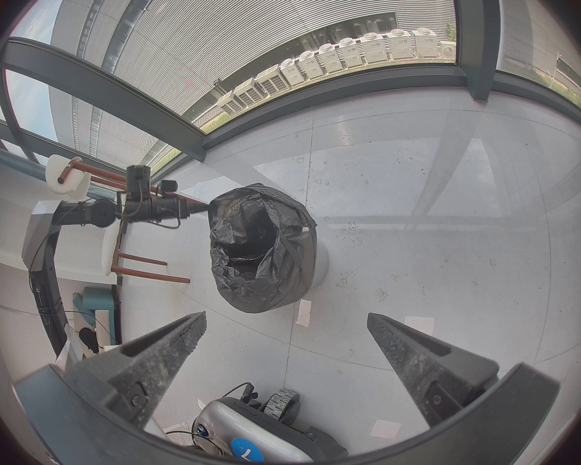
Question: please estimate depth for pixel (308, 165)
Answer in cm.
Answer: About 58.4 cm

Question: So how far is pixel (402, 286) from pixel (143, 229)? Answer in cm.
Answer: About 219.4 cm

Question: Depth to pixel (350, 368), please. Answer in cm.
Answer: About 38.3 cm

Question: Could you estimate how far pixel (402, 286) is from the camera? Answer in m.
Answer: About 0.374 m

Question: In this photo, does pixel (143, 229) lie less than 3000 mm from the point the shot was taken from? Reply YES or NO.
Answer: YES

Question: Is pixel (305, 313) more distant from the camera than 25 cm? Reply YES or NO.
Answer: YES

